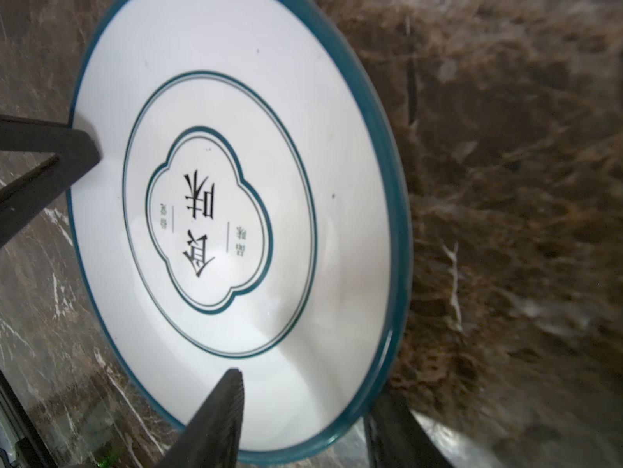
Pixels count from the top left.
**Which has the larger depth value, pixel (105, 348) or pixel (604, 409)?
A) pixel (105, 348) B) pixel (604, 409)**
A) pixel (105, 348)

**Depth of pixel (38, 328) from the viewer?
A) 38.2 cm B) 25.5 cm**
B) 25.5 cm

**whats closer to the camera pixel (270, 137) or pixel (2, 272)
A) pixel (2, 272) B) pixel (270, 137)**
B) pixel (270, 137)

**Say the depth of pixel (132, 238).
A) 26.2 cm B) 47.5 cm C) 14.5 cm**
C) 14.5 cm

**What depth would a depth sensor at the camera report for pixel (72, 192)?
A) 15.0 cm B) 9.7 cm C) 23.2 cm**
A) 15.0 cm

**How far apart, point to point, are pixel (132, 238) and pixel (2, 272)?
A) 28.1 cm B) 89.8 cm C) 41.4 cm D) 61.0 cm**
A) 28.1 cm

**Quick check: how far is pixel (270, 137) from pixel (105, 348)?
A) 41.4 cm B) 10.3 cm C) 82.9 cm D) 20.7 cm**
D) 20.7 cm

